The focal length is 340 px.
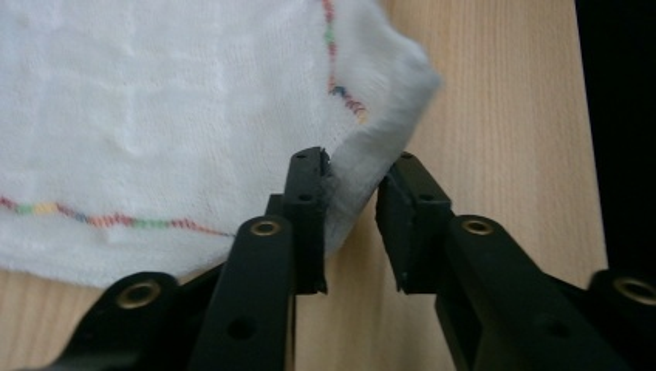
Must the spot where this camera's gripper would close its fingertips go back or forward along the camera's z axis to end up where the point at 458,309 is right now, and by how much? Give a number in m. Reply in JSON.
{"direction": "back", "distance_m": 0.041}

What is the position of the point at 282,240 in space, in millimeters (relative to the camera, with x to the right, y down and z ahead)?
(-10, 12, 72)

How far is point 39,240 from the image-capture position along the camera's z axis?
0.125 meters

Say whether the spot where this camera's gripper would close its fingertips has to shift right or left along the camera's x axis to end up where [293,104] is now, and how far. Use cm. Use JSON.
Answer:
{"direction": "left", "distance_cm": 2.4}

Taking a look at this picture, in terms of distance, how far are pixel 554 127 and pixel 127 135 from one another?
0.181 m

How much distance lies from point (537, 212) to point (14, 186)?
20.7cm

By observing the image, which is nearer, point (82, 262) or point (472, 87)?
point (82, 262)

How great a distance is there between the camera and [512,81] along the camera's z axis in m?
0.145

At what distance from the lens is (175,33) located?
0.167 meters

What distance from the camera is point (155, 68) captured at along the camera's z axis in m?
0.160

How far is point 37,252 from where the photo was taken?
0.123 m

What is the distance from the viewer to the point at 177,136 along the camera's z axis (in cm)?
14.4

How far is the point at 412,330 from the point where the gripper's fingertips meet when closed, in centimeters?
5.2

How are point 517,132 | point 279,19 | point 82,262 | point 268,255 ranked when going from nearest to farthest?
point 268,255, point 82,262, point 517,132, point 279,19

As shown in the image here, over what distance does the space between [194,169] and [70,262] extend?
0.175 feet

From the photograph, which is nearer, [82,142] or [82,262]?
[82,262]

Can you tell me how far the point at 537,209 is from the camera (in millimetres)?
128

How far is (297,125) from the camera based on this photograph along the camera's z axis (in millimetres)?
130

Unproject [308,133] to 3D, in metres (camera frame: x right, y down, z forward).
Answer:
(-0.007, -0.019, 0.125)

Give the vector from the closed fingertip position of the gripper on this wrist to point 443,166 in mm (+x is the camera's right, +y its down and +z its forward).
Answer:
(36, -10, 22)

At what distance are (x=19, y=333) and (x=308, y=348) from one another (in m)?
0.111

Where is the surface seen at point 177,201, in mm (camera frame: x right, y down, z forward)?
(-58, 6, 129)

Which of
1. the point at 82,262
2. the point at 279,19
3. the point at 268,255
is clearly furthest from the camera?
the point at 279,19

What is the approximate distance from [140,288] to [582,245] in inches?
5.64

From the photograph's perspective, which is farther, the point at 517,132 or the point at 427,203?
the point at 517,132

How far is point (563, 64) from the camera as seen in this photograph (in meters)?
0.148
